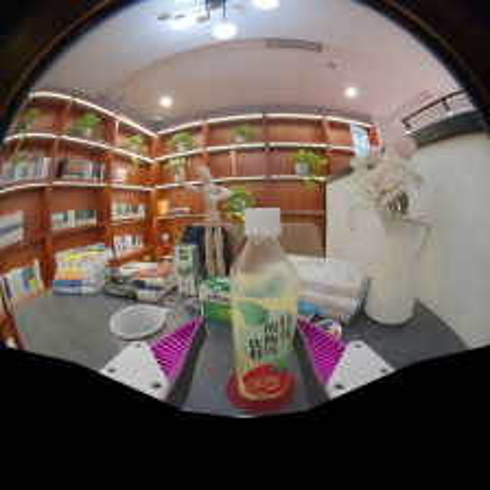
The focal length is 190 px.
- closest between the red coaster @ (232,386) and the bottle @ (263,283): The bottle.
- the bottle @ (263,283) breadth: 0.043 meters.
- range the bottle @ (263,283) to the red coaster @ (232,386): 0.181 meters.
